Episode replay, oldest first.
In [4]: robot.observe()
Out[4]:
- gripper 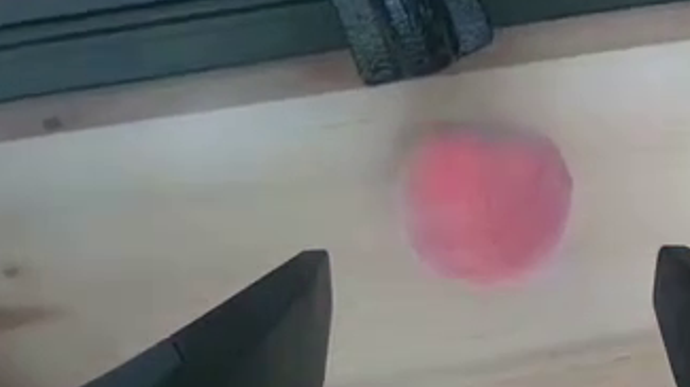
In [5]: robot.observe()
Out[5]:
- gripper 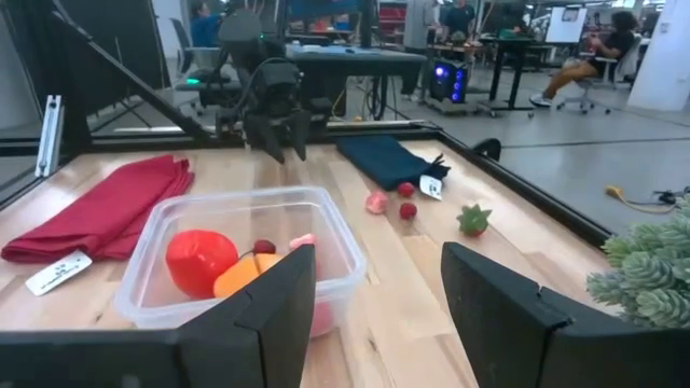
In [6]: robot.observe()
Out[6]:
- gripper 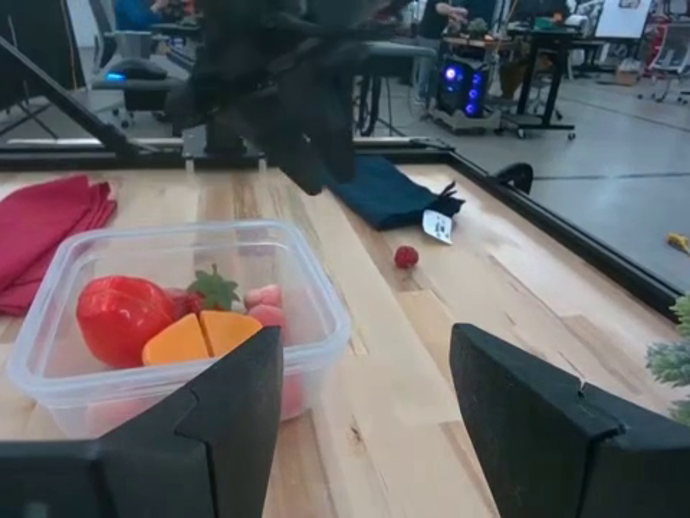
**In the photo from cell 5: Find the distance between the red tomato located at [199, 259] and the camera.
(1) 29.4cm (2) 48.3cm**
(1)

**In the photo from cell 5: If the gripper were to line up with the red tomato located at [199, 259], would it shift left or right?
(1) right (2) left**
(2)

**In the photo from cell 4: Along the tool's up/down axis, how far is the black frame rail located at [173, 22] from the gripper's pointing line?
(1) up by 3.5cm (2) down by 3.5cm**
(1)

